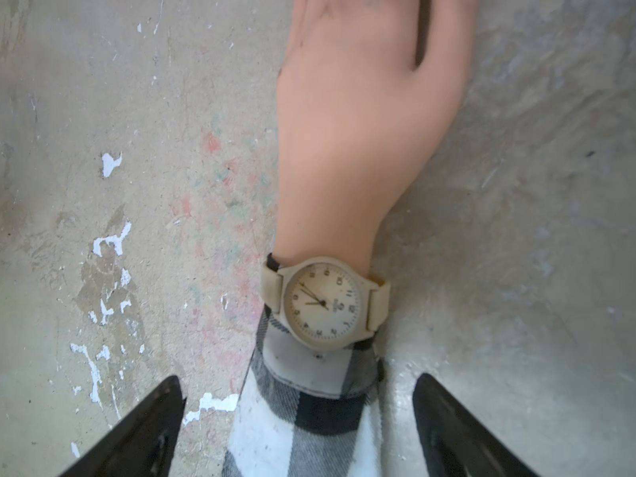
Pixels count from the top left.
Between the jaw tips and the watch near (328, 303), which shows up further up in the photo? The watch near (328, 303).
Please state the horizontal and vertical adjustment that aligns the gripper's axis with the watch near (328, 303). 11 mm to the right, then 22 mm up.
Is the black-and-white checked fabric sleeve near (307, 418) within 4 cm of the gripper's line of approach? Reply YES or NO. YES
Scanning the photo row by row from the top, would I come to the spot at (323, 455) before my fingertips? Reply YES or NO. NO.
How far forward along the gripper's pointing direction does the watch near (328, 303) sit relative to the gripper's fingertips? 17 mm.
